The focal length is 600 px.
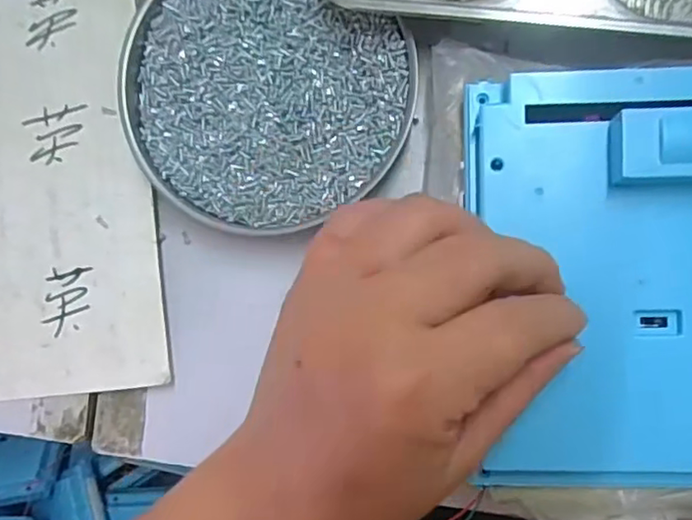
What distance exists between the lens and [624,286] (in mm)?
213

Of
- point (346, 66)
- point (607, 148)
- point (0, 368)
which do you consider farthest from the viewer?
point (0, 368)

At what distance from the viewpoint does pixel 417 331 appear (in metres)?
0.157

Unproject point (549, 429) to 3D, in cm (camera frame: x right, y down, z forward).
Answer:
(7.7, 6.4, 21.5)

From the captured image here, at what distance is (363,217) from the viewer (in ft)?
0.648

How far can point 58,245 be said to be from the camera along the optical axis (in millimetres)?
314

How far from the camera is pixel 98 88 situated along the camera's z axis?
315mm

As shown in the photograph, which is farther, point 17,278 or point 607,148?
point 17,278

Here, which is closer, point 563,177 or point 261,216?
point 563,177

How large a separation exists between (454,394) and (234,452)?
0.274 ft

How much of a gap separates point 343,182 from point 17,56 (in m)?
0.183

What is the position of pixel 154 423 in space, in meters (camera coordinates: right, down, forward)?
(-0.097, 0.084, 0.310)

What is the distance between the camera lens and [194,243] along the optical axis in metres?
0.311

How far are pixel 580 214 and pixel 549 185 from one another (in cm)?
1.6

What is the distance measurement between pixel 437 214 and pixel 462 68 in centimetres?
9.5

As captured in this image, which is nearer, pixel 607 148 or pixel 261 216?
pixel 607 148

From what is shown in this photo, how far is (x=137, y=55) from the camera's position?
0.300 metres

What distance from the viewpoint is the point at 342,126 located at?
28.5cm

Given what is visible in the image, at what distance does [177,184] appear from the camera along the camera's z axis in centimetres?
29.0

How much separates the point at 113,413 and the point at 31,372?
1.71 inches

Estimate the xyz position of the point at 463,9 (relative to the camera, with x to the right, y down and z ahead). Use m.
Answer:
(0.051, -0.107, 0.259)

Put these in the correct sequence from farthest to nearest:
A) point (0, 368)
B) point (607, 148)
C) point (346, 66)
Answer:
1. point (0, 368)
2. point (346, 66)
3. point (607, 148)
